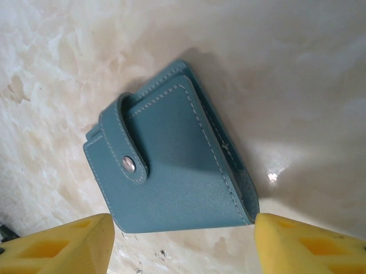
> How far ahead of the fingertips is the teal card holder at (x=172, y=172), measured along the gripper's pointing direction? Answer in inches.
0.8 in forward.
